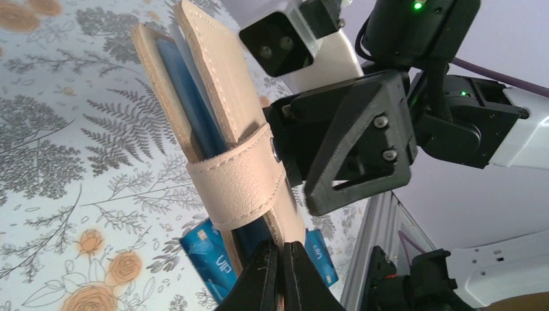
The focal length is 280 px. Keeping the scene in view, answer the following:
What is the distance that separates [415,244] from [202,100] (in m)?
0.74

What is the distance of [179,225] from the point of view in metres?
0.32

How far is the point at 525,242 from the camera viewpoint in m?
0.34

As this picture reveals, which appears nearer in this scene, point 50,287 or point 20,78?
point 50,287

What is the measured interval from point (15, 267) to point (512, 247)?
520 millimetres

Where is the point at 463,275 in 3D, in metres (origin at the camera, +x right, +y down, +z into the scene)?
(0.255, 0.164, 0.377)

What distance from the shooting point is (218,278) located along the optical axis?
31.7 cm

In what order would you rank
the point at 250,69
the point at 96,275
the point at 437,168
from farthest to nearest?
the point at 437,168 > the point at 250,69 > the point at 96,275

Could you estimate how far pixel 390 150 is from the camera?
16.4 cm

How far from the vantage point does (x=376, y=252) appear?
1.784 feet

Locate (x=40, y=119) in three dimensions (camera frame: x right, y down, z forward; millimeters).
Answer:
(-227, -34, 267)

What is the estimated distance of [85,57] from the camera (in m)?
0.33

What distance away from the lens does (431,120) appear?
0.22 metres

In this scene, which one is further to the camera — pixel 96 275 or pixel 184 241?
pixel 184 241

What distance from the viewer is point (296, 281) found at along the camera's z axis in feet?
0.21

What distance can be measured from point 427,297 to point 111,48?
547 mm

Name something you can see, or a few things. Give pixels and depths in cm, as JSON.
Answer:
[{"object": "strap", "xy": [236, 181], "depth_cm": 8.0}, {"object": "blue card", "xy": [188, 97], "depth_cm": 8.5}]

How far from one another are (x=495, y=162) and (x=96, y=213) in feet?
1.20
